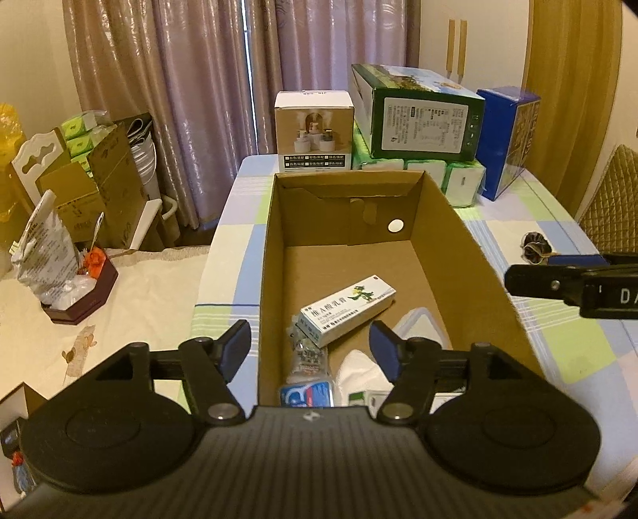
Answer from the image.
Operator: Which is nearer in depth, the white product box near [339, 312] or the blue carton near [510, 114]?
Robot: Between the white product box near [339, 312] and the blue carton near [510, 114], the one that comes first in depth is the white product box.
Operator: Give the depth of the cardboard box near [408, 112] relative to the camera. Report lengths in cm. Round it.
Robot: The distance between the lens and the cardboard box near [408, 112] is 43 centimetres.
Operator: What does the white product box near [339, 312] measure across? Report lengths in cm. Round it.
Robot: Edge to edge, the white product box near [339, 312] spans 5 centimetres.
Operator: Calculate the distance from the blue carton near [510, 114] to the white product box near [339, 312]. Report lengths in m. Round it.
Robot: The blue carton near [510, 114] and the white product box near [339, 312] are 0.50 metres apart.
